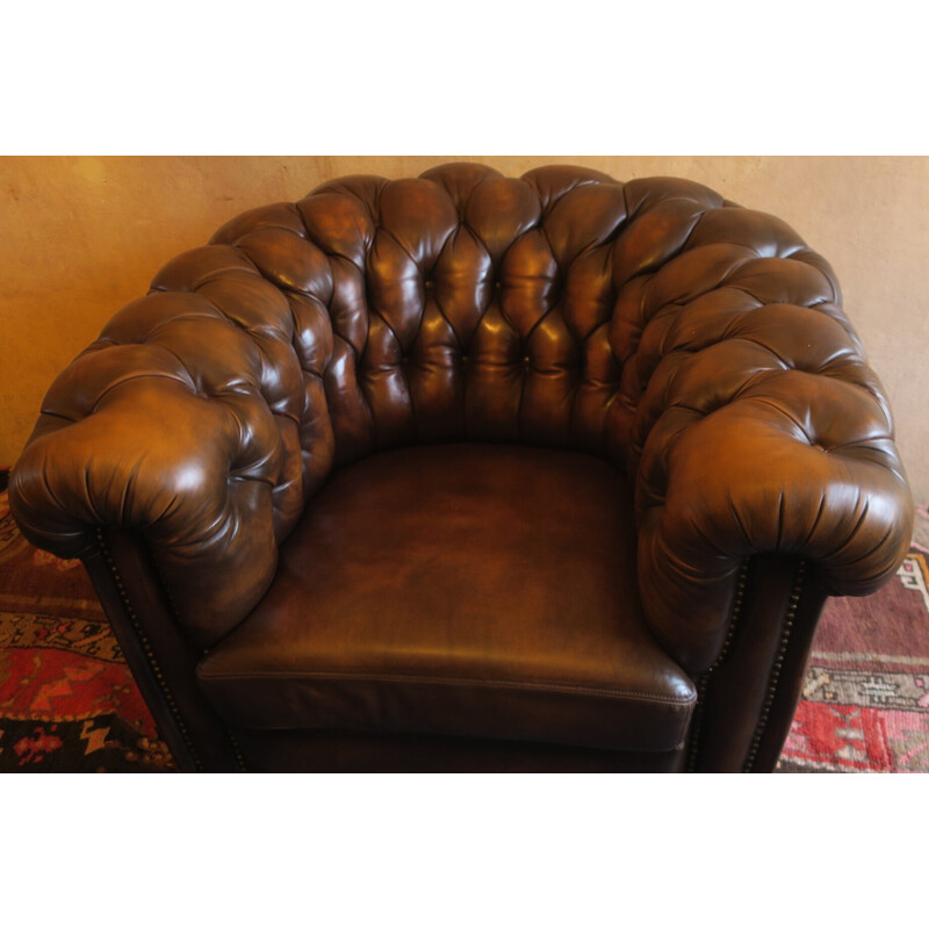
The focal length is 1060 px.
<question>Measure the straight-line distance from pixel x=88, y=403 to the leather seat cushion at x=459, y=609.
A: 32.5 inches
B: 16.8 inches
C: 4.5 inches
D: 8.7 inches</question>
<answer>B</answer>
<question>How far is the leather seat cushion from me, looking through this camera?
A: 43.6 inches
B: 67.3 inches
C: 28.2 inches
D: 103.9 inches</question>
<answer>A</answer>
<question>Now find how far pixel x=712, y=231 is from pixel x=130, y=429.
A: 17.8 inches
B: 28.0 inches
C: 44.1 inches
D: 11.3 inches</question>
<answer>B</answer>
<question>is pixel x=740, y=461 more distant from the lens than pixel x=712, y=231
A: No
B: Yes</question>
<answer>A</answer>
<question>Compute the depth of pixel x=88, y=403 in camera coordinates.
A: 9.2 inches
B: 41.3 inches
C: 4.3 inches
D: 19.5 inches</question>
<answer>B</answer>
